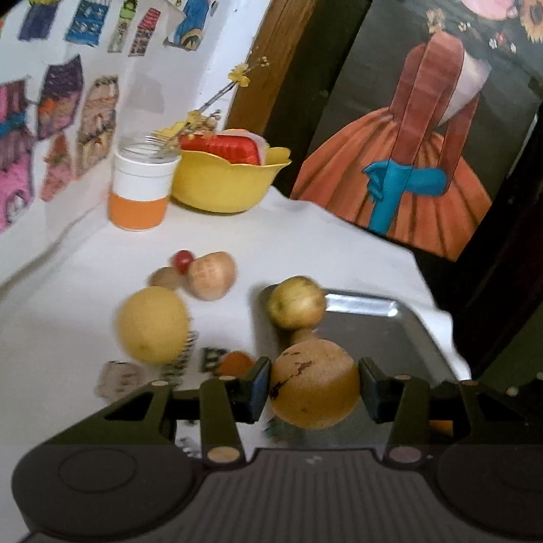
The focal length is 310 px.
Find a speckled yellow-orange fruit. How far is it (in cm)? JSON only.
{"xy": [315, 379], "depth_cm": 12.8}
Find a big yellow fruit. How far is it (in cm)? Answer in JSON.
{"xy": [152, 323], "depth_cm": 18.6}
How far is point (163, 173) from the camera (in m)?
0.305
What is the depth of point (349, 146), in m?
0.750
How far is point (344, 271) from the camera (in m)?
0.447
